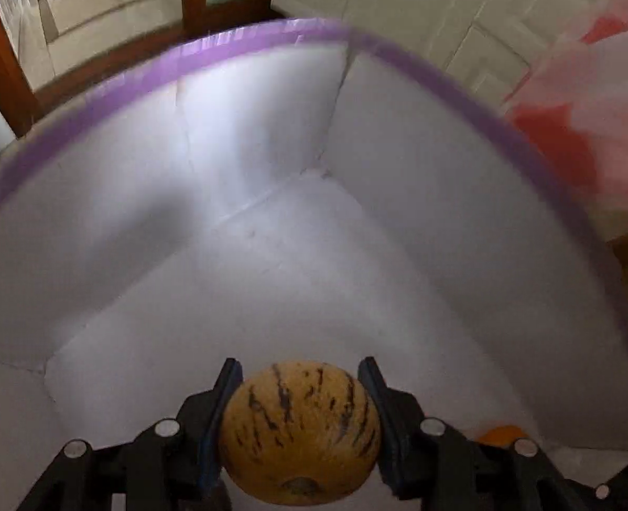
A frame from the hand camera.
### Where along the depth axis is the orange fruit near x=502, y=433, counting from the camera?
15.7 centimeters

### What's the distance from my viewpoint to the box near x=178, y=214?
16.1 centimeters

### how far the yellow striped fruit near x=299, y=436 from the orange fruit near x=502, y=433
16.8 centimeters

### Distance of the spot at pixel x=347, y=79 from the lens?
14.3 centimeters

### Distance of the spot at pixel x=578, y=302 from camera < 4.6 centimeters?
no

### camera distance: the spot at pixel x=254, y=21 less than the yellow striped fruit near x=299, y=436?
no

